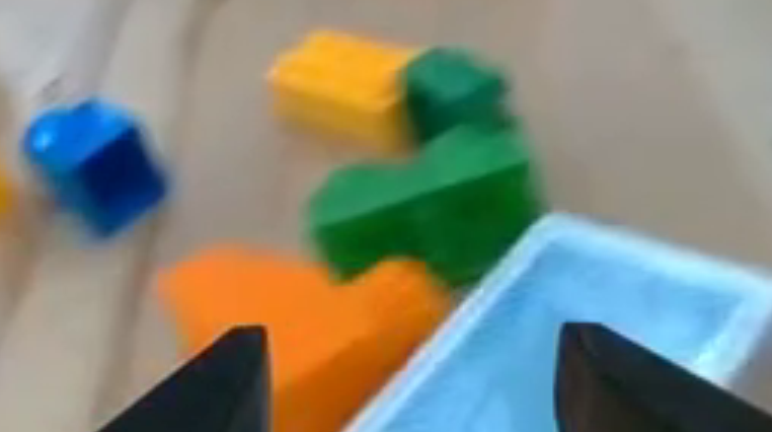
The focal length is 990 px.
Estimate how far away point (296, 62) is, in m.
0.363
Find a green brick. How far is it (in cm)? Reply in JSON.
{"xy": [417, 205], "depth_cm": 26.4}
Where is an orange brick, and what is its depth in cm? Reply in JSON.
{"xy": [299, 348], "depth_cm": 23.2}
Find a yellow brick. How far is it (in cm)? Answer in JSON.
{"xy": [338, 80], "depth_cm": 34.4}
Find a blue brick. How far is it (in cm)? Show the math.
Pixel: (95, 162)
Endpoints: (48, 193), (144, 133)
Size in pixels = sqrt((144 - 48)^2 + (193 - 133)^2) = 113 px
Actual size: about 4.2 cm
Depth = focal length * actual size / size in pixels = 990 * 4.2 / 113 = 36.8 cm
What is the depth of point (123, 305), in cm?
31.7
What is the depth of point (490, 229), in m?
0.269
